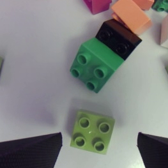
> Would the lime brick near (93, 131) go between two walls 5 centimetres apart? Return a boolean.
true
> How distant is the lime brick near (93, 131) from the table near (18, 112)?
8.1 centimetres
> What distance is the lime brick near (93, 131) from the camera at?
11.6 centimetres
